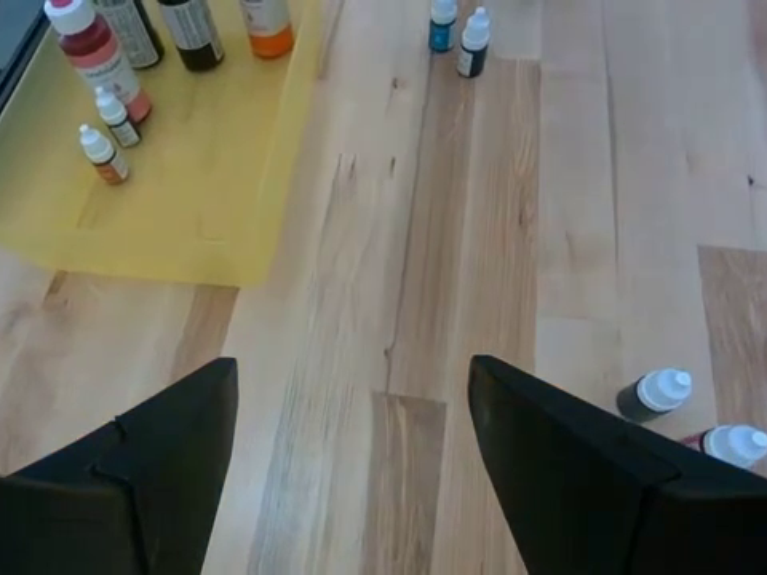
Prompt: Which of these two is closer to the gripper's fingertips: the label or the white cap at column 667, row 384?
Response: The white cap.

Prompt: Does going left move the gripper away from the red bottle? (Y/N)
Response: N.

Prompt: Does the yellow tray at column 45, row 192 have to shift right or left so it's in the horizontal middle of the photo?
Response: Right.

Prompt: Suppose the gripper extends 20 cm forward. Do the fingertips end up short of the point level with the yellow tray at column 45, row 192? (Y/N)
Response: Y.

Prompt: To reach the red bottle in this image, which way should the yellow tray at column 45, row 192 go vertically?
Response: Up.

